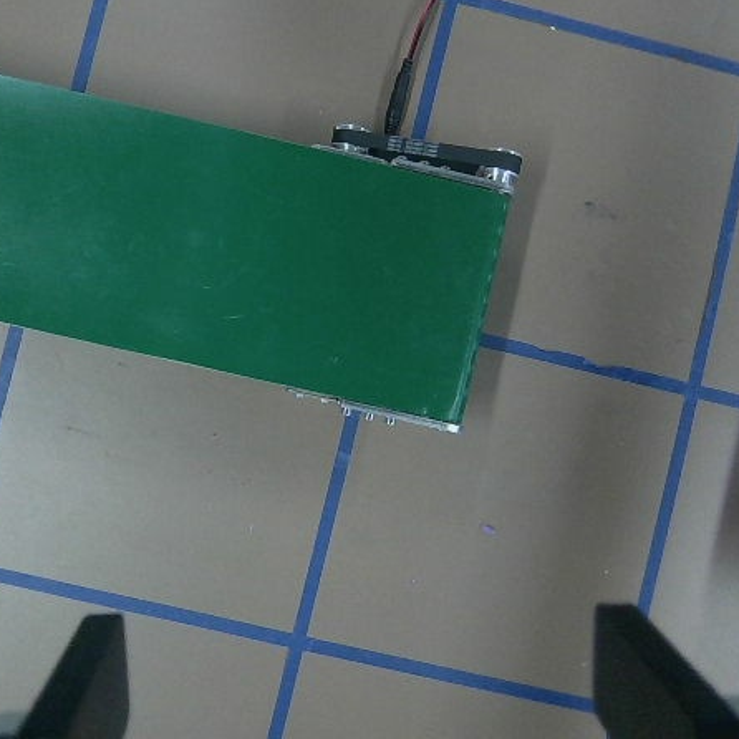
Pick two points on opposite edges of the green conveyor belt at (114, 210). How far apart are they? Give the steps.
Real span: about 14.5 cm
Edge pixels: (85, 338), (139, 107)
Span in pixels = sqrt((139 - 85)^2 + (338 - 107)^2) = 237 px
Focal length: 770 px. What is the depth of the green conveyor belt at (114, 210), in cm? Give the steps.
Depth = focal length * real span / span in pixels = 770 * 14.5 / 237 = 47.1 cm
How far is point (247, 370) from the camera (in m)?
0.47
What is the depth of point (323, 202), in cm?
47.2
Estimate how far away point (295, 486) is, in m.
0.54
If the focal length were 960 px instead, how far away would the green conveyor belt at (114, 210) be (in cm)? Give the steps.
Depth = focal length * real span / span in pixels = 960 * 14.5 / 237 = 58.7 cm
